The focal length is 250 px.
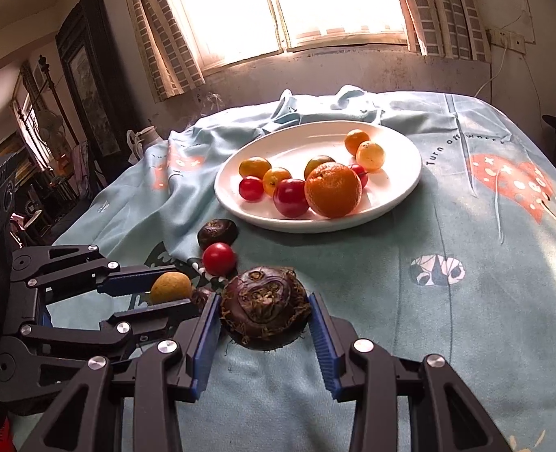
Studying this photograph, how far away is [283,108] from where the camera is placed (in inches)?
21.18

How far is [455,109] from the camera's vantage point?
39.3cm

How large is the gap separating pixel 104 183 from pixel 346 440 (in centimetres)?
225.0

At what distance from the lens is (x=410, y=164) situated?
0.252 m

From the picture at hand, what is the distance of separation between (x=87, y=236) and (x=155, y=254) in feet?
0.734

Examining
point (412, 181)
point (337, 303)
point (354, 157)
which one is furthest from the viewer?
point (354, 157)

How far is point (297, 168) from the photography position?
0.338 metres

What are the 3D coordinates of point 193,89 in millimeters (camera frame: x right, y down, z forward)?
(-468, -777, 1204)

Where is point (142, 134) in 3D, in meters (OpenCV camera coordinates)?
(-0.618, -0.429, 0.977)

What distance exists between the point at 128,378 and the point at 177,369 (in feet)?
0.057

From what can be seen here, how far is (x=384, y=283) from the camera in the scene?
177 millimetres

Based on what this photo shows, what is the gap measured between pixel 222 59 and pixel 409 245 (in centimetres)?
126.4

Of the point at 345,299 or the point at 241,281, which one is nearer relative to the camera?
the point at 241,281

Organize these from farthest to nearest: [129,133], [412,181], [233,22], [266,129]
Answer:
1. [129,133]
2. [233,22]
3. [266,129]
4. [412,181]

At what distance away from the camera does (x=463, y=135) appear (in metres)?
0.293

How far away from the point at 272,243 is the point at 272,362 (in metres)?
0.116

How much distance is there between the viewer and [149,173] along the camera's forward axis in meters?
0.436

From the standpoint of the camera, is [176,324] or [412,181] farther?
[412,181]

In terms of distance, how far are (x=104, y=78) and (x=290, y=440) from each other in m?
1.818

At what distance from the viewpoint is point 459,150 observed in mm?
274

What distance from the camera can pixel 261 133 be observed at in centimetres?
43.1

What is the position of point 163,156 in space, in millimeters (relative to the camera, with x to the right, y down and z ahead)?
(-271, -168, 535)

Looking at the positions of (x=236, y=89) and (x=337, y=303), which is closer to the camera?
(x=337, y=303)
